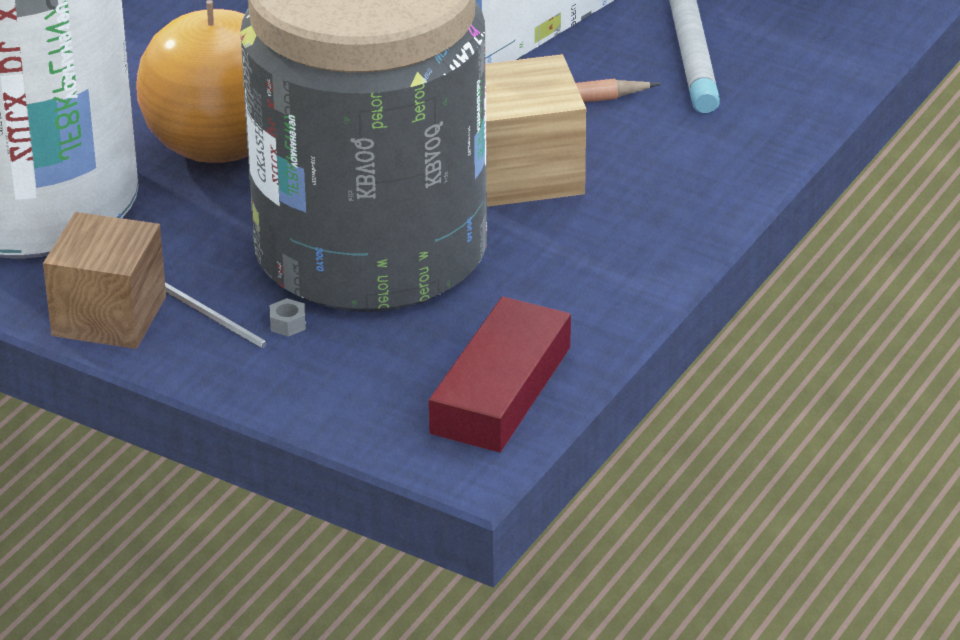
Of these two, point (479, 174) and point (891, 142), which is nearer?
point (479, 174)

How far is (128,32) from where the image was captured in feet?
4.360

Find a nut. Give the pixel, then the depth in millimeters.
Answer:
(287,317), 1158 millimeters

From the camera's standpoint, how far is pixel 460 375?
3.654 ft

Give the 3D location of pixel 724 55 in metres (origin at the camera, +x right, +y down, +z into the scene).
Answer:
(0.102, -0.110, 1.311)

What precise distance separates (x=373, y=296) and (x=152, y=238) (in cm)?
8.4

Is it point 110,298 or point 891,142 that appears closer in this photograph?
point 110,298

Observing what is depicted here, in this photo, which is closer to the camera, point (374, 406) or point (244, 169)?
point (374, 406)

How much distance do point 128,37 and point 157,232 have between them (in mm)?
191

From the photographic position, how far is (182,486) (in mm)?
2246

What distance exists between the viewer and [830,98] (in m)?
1.284

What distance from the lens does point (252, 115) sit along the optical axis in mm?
1142

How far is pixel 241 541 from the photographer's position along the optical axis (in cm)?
219.8

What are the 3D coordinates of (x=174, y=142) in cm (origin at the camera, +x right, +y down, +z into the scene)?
(-11.9, -6.9, 122.9)

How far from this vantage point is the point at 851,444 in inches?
89.66

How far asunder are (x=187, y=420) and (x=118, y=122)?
0.424ft

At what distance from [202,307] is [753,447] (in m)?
1.151

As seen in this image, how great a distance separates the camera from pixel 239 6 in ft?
4.413
